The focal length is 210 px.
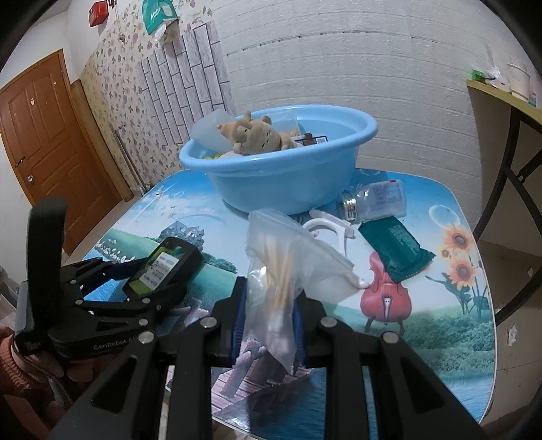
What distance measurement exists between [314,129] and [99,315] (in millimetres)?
377

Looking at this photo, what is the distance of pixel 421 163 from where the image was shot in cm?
57.6

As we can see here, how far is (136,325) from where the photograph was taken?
0.364 feet

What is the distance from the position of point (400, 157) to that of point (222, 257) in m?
0.717

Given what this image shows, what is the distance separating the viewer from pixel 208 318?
0.078 m

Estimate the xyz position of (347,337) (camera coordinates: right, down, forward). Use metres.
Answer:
(0.029, 0.041, 0.065)

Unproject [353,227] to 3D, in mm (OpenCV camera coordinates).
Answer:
(92, -1, 212)

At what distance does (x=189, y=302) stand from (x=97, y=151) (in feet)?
7.253

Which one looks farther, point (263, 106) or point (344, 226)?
point (263, 106)

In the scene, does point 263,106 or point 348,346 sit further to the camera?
point 263,106

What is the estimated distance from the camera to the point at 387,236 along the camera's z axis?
0.183 m

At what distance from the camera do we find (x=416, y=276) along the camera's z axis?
0.150m

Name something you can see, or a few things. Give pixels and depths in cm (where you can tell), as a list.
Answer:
- picture-printed desk (454,305)
- white plastic hook (341,232): 19.4 cm
- tan plush toy (257,135): 21.0 cm
- round light-blue plastic basin (281,182): 19.0 cm
- dark green foil packet (396,250): 16.8 cm
- silver cap (349,206): 20.1 cm

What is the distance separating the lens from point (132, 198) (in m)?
1.816

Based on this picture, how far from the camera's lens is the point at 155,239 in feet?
0.873

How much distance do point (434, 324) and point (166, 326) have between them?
0.232 metres

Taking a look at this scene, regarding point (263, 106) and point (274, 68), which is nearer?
point (274, 68)

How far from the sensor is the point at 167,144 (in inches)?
43.71
